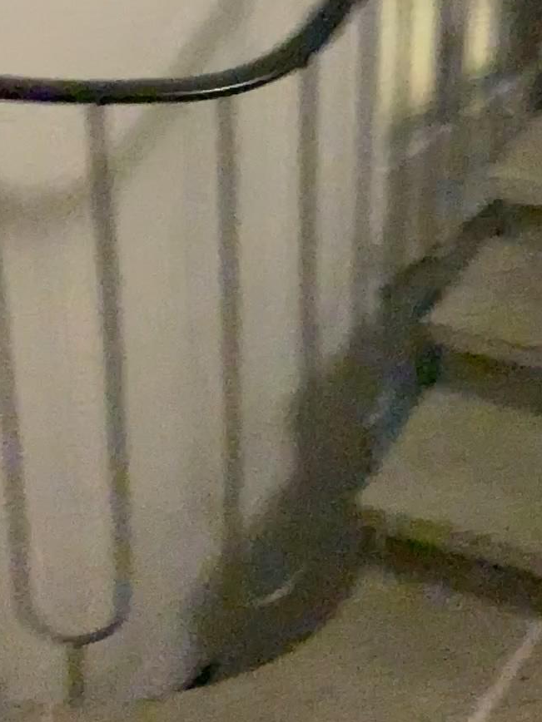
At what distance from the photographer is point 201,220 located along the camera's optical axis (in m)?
2.28

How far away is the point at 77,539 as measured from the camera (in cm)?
222

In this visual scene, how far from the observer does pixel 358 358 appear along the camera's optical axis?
2.85 meters

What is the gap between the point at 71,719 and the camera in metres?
1.94

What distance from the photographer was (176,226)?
222 centimetres

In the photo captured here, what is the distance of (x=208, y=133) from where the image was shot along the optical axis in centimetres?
222

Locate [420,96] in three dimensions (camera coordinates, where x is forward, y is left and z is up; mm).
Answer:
(2628, -300, 533)

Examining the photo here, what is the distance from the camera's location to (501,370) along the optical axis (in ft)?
7.81

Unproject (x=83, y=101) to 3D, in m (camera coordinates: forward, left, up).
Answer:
(1.66, 0.23, 0.32)

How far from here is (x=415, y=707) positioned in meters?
1.93

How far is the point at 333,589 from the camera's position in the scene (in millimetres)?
2997

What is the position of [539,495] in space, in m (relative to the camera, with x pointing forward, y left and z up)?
(2.11, -0.42, -0.21)
